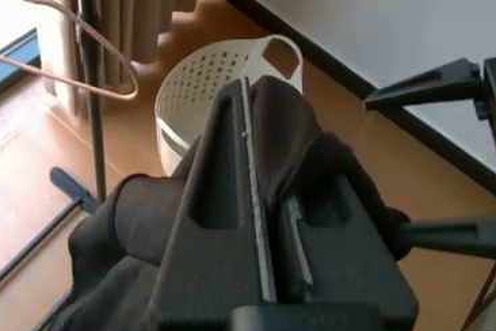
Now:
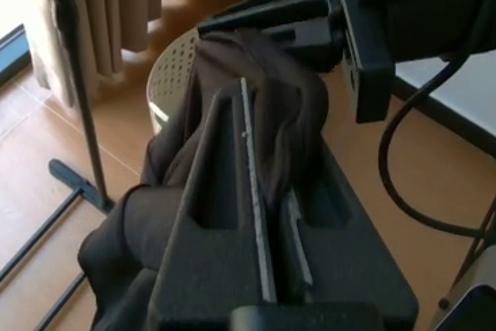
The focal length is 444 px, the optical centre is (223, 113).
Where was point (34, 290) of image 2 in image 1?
[26, 299]
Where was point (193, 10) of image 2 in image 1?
[203, 26]
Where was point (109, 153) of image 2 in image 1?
[111, 166]
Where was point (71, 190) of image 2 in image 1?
[70, 200]
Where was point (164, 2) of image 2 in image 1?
[174, 15]
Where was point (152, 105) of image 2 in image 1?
[159, 120]
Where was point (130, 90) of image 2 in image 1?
[137, 102]
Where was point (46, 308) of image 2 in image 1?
[38, 318]
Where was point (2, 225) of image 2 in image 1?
out of view
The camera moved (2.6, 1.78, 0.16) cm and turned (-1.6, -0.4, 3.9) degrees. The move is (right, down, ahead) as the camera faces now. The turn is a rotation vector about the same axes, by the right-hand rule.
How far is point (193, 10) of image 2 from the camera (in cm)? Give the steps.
Same point in image 1: (203, 26)
Lens distortion: small
Without the rotation = (203, 26) rotated by (1.6, 0.4, -3.9) degrees = (200, 15)
Shift in x = 200 - 193 = 7 px, too small to triangulate
Estimated depth ≈ 165.4 cm
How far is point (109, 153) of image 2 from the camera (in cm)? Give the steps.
Same point in image 1: (111, 166)
Lens distortion: small
Without the rotation = (111, 166) rotated by (1.6, 0.4, -3.9) degrees = (118, 161)
Shift in x = 118 - 109 = 9 px, too small to triangulate
Estimated depth ≈ 133.3 cm
